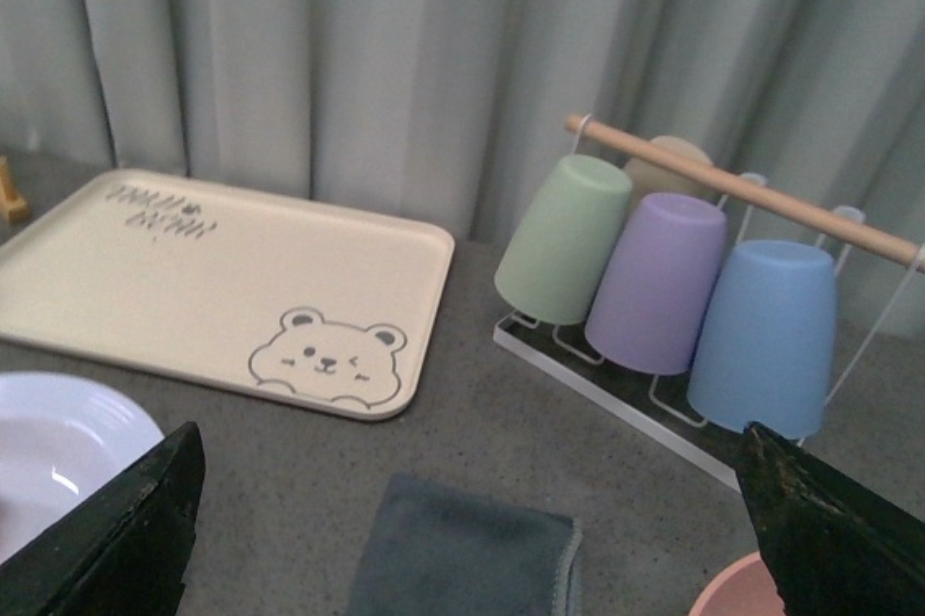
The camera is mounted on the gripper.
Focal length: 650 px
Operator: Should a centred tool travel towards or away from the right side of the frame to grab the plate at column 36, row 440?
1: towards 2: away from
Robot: 2: away from
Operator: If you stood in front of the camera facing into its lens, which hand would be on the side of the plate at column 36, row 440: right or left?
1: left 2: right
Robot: 2: right
